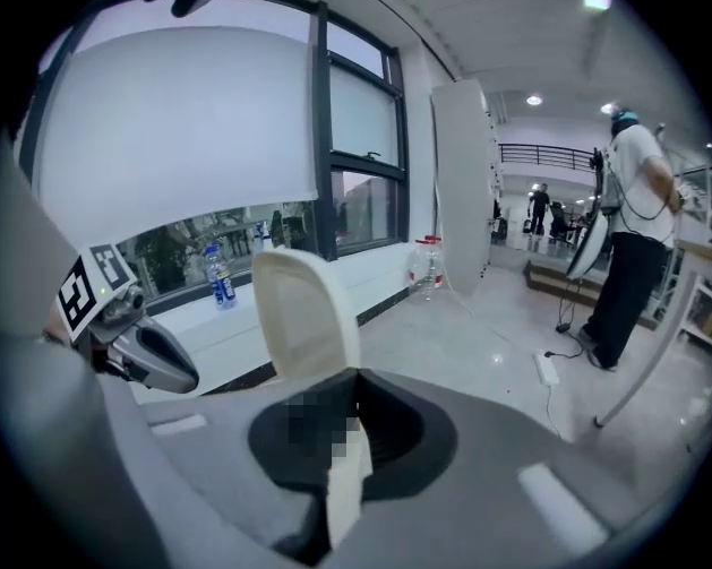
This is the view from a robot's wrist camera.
1. How far into the scene is point 292,243, counting from the camera in centimeters? Format: JSON
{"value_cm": 104.5}
2. For this image, is point 391,261 less than 51 cm away from the camera? Format: JSON
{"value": false}
3. Kindly provide the distance between point 226,244 and point 292,243. Give it in centimeters. Format: JSON
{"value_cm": 39.2}
4. Please report the distance between the lens and point 353,130. Give it in centimeters. Format: JSON
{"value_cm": 102.5}
5. distance point 353,130 and point 394,270
Give it in centimeters. Format: JSON
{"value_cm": 111.1}
6. Compute the norm of the vector from point 418,194 to point 418,162. Give it in centimeters. Format: JSON
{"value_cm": 29.8}
